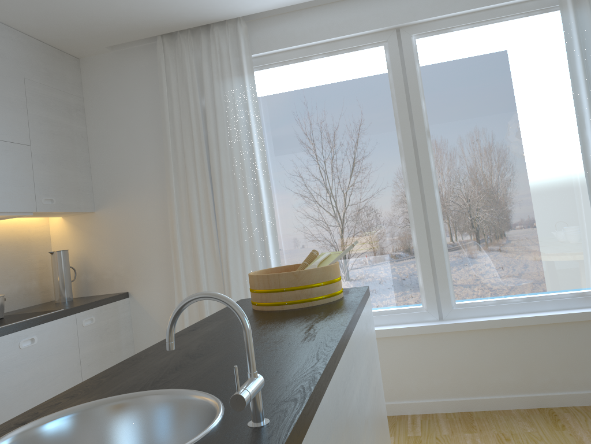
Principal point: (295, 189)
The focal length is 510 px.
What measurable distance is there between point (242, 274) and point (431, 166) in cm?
142

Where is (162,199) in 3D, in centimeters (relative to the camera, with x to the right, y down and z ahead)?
(-94, 7, 362)

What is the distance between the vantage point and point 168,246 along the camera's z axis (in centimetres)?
360

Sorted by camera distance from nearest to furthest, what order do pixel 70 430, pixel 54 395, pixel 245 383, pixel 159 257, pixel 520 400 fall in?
pixel 245 383
pixel 70 430
pixel 54 395
pixel 520 400
pixel 159 257

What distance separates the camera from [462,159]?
329 cm

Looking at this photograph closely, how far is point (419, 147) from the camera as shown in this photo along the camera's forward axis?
332 cm

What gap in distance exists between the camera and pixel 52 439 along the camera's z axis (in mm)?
967

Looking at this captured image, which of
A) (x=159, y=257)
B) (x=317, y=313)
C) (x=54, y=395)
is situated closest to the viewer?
(x=317, y=313)

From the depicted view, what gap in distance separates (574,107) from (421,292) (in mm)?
1456

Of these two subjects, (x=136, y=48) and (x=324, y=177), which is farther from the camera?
(x=136, y=48)

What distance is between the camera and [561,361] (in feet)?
9.93

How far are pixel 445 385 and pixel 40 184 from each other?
282cm

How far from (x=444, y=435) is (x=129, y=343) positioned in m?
2.14

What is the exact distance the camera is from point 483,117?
3.27m

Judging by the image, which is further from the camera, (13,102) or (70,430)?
(13,102)

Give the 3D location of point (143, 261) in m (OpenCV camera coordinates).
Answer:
(-1.08, 0.51, 3.63)

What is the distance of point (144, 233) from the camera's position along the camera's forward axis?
364 centimetres

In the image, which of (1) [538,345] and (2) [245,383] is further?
(1) [538,345]

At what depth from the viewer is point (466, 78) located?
3.30 m

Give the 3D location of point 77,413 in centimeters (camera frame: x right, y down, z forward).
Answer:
(-43, 44, 101)

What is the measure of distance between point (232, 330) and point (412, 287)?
195cm

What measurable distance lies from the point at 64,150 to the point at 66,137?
10cm

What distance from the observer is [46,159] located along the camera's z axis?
330 centimetres
